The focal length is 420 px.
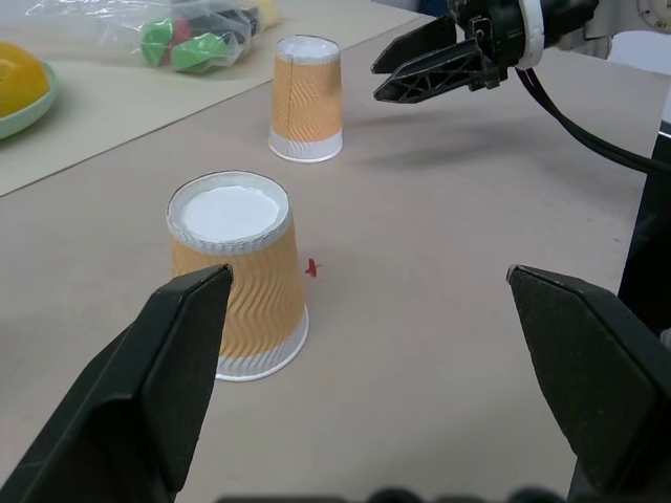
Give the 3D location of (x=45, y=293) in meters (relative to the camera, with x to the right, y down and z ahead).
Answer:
(-0.179, 0.025, 0.251)

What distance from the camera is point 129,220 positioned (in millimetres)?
299

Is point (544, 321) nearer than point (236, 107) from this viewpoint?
Yes

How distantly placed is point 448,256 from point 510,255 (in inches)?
1.80

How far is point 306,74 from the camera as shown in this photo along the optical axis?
1.046 ft

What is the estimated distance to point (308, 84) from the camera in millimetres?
322

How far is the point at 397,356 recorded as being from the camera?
0.233m

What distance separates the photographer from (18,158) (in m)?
0.345

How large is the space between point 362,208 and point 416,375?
0.480 ft

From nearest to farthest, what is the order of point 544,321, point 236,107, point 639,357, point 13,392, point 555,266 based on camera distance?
point 639,357 → point 544,321 → point 13,392 → point 555,266 → point 236,107

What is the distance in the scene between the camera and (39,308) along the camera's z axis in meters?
0.243

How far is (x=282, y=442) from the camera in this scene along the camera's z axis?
19.6 cm

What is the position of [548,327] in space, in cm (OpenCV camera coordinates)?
(4.4, 1.5, 8.5)

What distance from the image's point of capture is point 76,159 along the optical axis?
349 mm

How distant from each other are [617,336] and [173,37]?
51.9 cm

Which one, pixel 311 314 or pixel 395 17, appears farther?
pixel 395 17

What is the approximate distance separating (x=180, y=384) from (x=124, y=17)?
0.571m

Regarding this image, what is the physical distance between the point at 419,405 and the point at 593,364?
0.505ft

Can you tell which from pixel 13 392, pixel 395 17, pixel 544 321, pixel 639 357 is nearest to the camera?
pixel 639 357

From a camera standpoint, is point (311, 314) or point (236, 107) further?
point (236, 107)

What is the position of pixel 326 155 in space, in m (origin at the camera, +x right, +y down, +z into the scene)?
(-0.009, -0.088, 0.370)

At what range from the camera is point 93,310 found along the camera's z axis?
24.3cm

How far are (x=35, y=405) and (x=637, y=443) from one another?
24.6 cm
